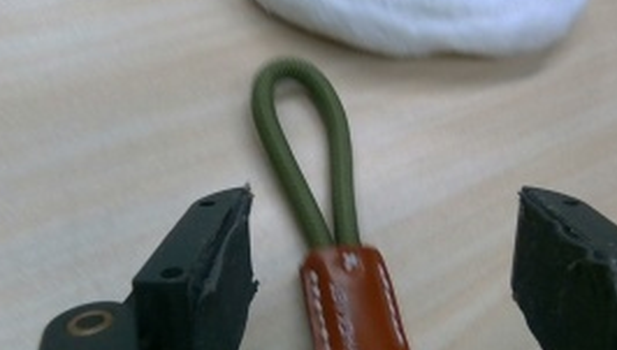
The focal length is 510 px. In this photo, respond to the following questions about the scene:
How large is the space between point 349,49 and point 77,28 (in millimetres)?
88

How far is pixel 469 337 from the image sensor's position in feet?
0.47

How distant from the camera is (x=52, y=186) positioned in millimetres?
140

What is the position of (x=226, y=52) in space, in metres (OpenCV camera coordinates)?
(-0.027, -0.041, 0.170)

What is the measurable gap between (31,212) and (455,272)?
0.394ft

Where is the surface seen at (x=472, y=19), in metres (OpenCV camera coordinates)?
(0.057, -0.054, 0.171)

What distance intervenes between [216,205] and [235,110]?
75 mm

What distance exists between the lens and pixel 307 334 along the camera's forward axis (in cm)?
13.5

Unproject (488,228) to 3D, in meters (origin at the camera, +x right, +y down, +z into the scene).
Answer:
(0.059, 0.017, 0.160)

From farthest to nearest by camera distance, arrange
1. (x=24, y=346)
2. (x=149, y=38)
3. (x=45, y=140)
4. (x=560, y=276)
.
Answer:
(x=149, y=38)
(x=45, y=140)
(x=24, y=346)
(x=560, y=276)

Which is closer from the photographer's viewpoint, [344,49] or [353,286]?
[353,286]

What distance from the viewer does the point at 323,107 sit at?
6.49 inches

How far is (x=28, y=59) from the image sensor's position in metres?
0.16

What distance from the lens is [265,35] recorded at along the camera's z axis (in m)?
0.18

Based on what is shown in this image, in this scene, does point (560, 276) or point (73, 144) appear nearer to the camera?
point (560, 276)

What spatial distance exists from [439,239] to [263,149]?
6.2 centimetres

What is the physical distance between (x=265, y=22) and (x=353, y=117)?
0.05 metres

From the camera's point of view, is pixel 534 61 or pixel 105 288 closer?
pixel 105 288

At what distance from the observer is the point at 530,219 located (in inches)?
3.54

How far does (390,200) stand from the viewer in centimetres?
15.7

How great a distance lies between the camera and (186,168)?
15.0cm

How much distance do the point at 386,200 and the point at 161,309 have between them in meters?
0.10

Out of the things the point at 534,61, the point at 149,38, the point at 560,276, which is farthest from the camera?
the point at 534,61
